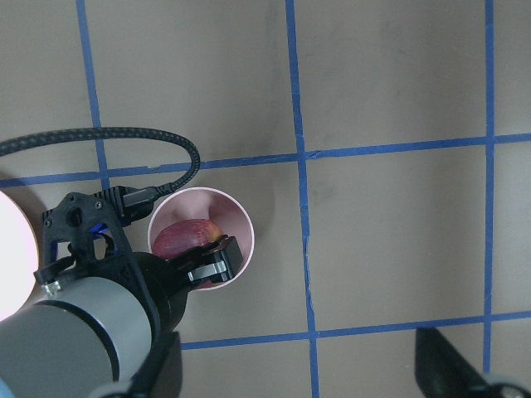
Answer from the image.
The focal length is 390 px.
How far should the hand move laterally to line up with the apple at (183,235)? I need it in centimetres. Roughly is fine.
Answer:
left 10
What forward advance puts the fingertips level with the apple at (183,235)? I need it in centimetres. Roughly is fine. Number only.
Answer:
24
